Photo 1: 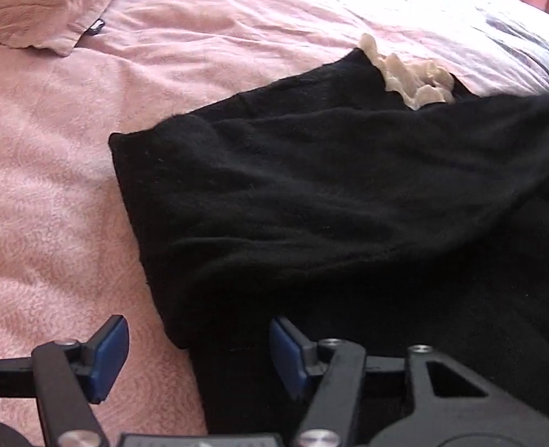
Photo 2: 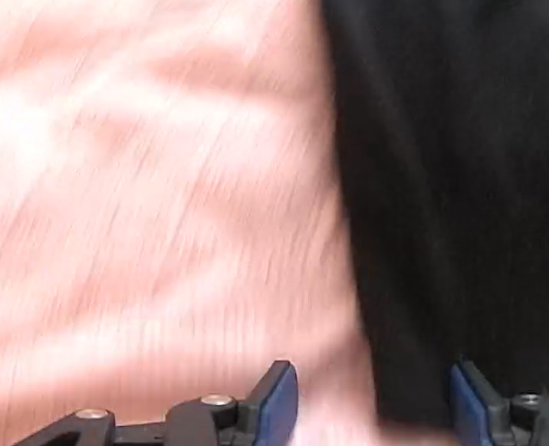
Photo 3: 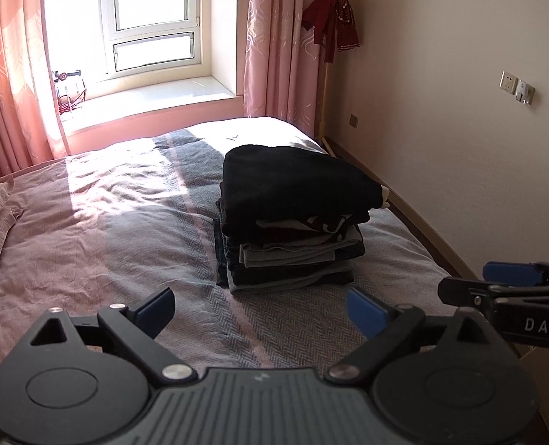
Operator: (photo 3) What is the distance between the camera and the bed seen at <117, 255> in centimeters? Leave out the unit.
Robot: 66.5
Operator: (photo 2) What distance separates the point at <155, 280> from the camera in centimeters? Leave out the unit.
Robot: 18.4
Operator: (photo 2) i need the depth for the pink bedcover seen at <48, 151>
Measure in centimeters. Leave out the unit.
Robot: 23.1
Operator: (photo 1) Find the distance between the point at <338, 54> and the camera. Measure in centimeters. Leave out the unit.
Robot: 38.9
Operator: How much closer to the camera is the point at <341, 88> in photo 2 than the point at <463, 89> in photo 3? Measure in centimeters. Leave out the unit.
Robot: 91.4
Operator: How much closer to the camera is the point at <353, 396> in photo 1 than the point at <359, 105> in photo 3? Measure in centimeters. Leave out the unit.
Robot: 187.8
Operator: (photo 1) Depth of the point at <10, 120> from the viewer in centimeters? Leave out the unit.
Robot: 25.0
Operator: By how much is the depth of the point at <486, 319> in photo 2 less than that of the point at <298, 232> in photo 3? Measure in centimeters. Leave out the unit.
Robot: 36.4
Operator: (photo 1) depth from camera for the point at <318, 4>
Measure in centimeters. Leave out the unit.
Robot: 52.0
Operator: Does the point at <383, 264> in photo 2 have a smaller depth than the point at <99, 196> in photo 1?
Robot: Yes.
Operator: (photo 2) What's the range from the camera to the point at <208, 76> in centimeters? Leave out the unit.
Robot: 24.0
